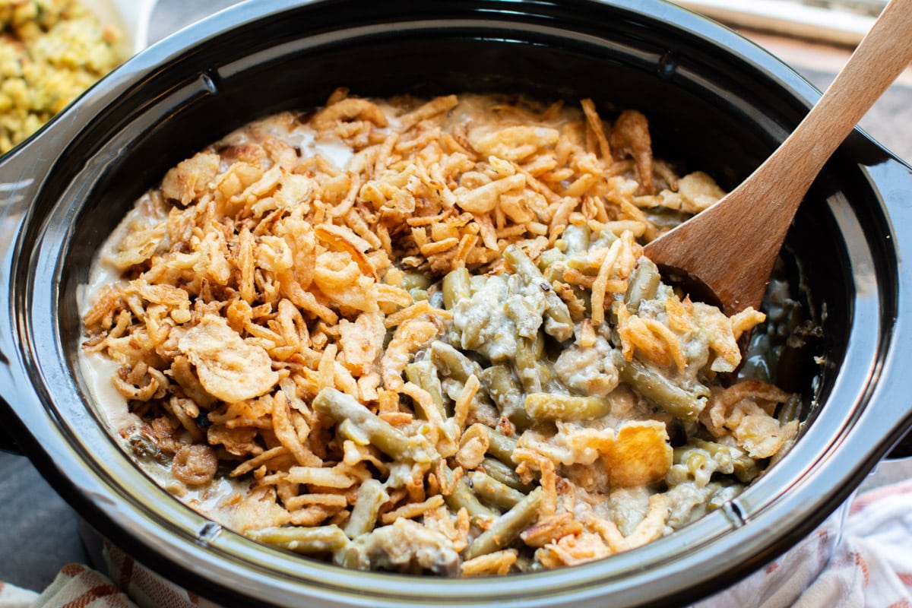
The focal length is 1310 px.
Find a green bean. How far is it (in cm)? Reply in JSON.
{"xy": [374, 428], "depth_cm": 42.6}
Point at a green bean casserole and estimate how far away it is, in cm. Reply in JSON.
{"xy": [425, 335], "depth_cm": 46.2}
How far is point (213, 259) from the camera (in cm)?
45.7
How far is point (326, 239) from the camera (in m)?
0.475
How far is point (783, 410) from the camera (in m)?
0.467
